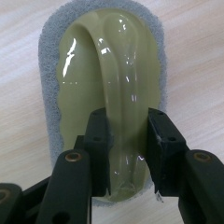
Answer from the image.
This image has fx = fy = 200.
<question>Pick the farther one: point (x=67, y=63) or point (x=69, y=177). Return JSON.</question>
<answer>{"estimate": "point (x=67, y=63)"}</answer>
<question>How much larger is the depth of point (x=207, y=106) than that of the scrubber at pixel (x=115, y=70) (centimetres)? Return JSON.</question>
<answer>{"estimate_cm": 9.1}</answer>
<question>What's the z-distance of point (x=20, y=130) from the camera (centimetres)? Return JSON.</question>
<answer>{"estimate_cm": 16.2}</answer>
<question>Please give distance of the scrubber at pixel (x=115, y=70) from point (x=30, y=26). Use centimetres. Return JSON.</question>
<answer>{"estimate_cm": 9.5}</answer>
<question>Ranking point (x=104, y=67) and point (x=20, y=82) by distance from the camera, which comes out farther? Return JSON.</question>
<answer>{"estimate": "point (x=20, y=82)"}</answer>
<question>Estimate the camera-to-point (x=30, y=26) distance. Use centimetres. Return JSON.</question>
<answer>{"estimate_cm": 14.6}</answer>
